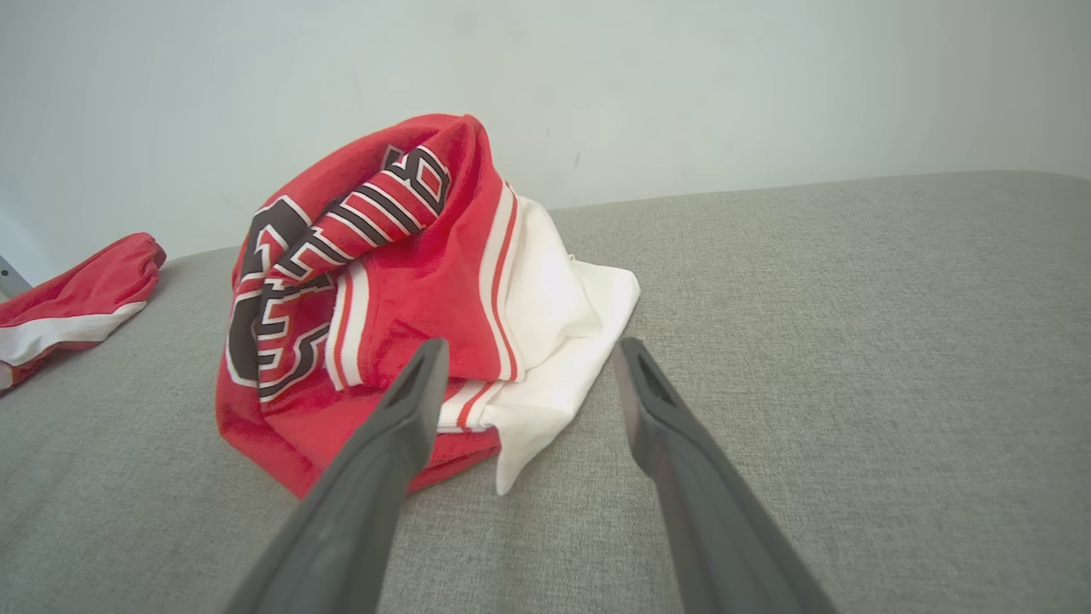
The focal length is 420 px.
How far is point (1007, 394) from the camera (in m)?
0.153
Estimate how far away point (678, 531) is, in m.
0.068
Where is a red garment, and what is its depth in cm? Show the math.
Position in the image: (372, 267)
Opposite edges: (219, 376), (515, 218)
Span in the image = √((515 − 219)² + (376 − 218)²) = 336 px
True span ≈ 14.8 cm
Depth = focal length × true span ÷ span in the image = 420 × 14.8 ÷ 336 = 18.5 cm
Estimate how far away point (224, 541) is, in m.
0.169
